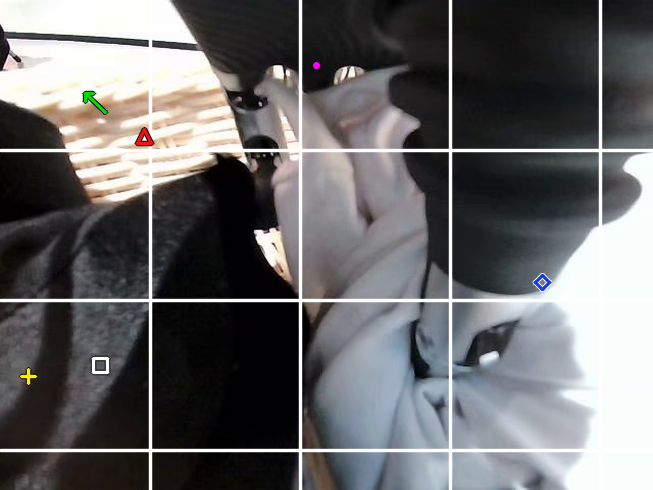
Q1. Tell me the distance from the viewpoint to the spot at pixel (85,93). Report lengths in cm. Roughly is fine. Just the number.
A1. 14

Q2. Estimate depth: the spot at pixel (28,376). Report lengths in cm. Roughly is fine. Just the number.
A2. 8

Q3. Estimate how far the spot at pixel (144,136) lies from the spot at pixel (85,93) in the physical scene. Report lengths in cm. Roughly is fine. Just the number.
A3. 3

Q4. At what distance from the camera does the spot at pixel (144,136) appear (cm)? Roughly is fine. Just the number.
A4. 15

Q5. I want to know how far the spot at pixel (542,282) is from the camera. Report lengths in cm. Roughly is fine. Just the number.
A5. 7

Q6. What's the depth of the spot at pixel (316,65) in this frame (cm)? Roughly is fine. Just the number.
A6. 7

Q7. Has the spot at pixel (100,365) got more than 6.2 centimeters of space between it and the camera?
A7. yes

